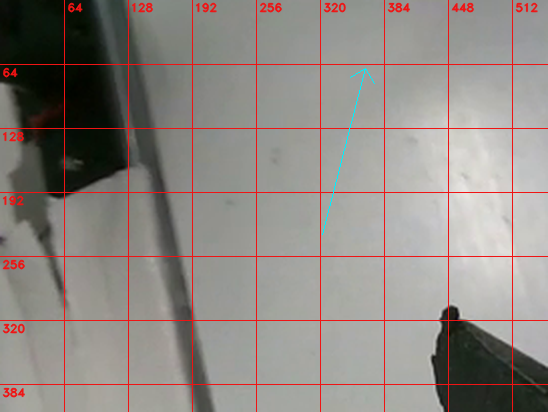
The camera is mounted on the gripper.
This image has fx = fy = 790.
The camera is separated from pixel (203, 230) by 484 millimeters.
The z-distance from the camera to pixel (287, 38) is 465 millimeters.
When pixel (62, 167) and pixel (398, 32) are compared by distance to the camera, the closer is pixel (398, 32).
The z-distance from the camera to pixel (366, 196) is 425 millimeters.
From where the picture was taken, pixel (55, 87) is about 540 millimeters away.
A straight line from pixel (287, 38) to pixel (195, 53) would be 69 millimeters long.
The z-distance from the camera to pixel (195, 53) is 503 millimeters.
